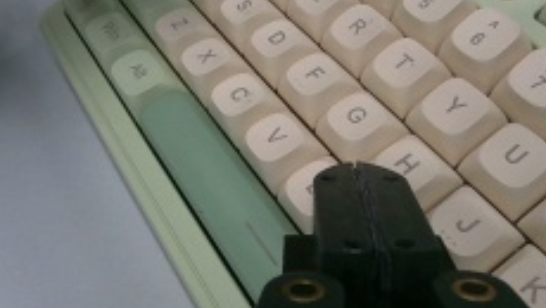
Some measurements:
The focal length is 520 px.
Which one is more distant from the lens: the point at (504, 204) or the long green space bar at pixel (205, 162)?
Answer:
the long green space bar at pixel (205, 162)
Could you estimate how far the point at (250, 105) is from the camera, in inches?
Answer:
about 5.5 inches
Estimate, in the real 3D scene, the distance from the long green space bar at pixel (205, 162) to the point at (276, 103). I need it in inches.
Answer:
about 1.0 inches
The point at (345, 238) from the point at (504, 204), distance, in inches?
Answer:
about 2.1 inches
